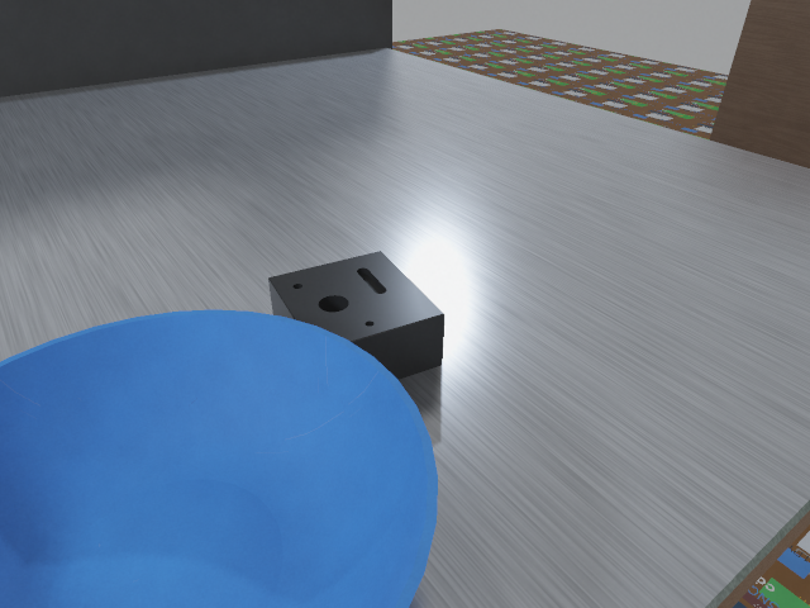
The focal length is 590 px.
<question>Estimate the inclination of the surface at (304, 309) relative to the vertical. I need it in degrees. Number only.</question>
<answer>90</answer>
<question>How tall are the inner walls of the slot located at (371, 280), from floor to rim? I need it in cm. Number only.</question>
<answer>0.4</answer>
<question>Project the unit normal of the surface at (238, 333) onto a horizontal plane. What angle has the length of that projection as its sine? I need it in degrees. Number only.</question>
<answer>66</answer>
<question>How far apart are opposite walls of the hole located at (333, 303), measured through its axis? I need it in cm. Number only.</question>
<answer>1.4</answer>
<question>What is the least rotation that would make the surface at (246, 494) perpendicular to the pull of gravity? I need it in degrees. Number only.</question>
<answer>1</answer>
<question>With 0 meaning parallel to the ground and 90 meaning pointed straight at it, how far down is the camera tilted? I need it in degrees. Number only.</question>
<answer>34</answer>
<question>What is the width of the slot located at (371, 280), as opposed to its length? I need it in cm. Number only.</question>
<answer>0.6</answer>
